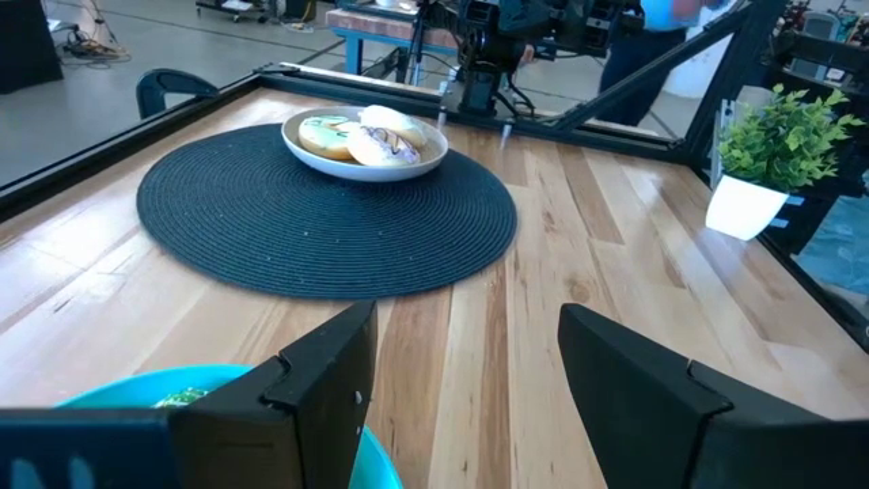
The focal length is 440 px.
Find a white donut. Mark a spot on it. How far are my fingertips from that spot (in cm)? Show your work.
Where the fingertips would meet: at (478, 325), depth ≈ 11.0 cm
White donut: at (378, 116), depth ≈ 54.5 cm
Forward = object depth − fingertip depth = 54.5 − 11.0 = 43.5 cm
Right of the fingertips ≈ -8.4 cm
Down from the fingertips ≈ -18.3 cm
Straight-line distance = √(forward² + right² + down²) = √(43.5² + (-8.4)² + (-18.3)²) = 47.9 cm
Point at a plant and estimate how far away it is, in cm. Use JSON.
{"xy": [777, 155], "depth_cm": 47.7}
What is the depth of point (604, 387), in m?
0.09
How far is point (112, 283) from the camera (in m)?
0.31
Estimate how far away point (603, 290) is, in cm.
39.9
